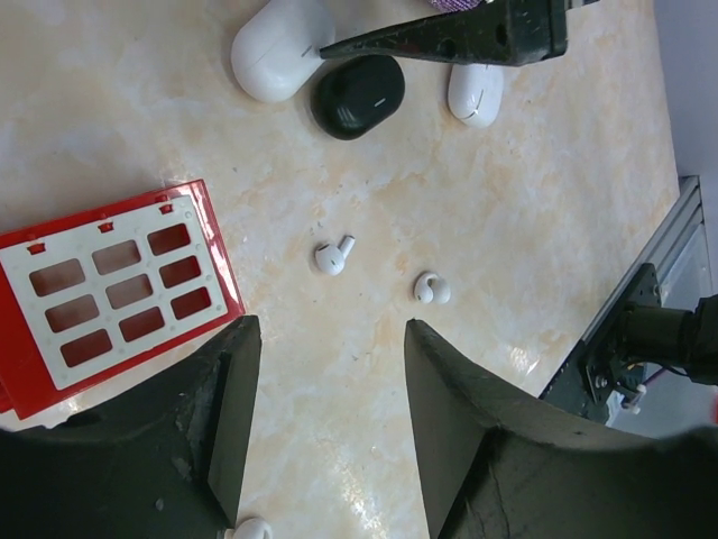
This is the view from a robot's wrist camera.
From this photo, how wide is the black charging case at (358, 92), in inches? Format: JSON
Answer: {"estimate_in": 1.5}
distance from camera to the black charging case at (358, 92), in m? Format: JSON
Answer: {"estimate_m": 0.271}
